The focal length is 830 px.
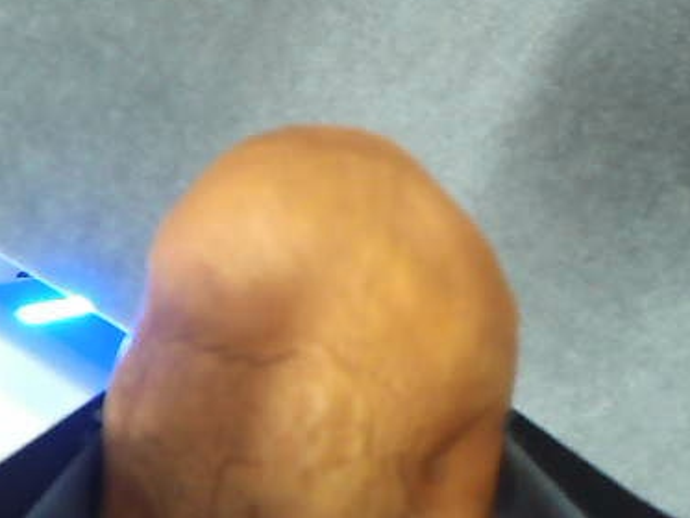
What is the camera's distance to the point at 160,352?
0.101m

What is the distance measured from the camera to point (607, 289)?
25.9 centimetres

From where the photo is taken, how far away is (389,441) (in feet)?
0.315

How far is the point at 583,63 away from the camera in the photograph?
251 mm

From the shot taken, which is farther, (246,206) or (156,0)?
(156,0)

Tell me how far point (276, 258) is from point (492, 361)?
33mm

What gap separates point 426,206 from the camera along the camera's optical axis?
110 mm

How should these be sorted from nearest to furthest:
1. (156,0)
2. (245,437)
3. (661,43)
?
(245,437), (661,43), (156,0)

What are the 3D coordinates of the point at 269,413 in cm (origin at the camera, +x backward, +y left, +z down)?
(-9.3, 0.8, 1.7)

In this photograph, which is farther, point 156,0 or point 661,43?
point 156,0

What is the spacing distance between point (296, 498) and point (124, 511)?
0.025 m

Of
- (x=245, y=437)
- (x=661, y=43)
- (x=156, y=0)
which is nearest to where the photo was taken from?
(x=245, y=437)

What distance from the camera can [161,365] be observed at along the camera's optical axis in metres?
0.100

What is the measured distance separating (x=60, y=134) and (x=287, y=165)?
196 mm

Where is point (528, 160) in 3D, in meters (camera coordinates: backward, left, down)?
(-0.257, -0.056, -0.030)

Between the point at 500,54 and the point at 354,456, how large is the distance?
187 mm

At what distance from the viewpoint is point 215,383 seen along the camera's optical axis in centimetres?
9.6

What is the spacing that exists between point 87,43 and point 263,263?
0.665ft

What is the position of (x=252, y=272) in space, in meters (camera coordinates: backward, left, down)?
(-0.099, 0.011, 0.002)

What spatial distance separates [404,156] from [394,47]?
15.0 centimetres

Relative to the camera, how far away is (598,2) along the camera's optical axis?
0.248 meters

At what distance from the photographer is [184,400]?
97mm

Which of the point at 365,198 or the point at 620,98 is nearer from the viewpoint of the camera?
the point at 365,198
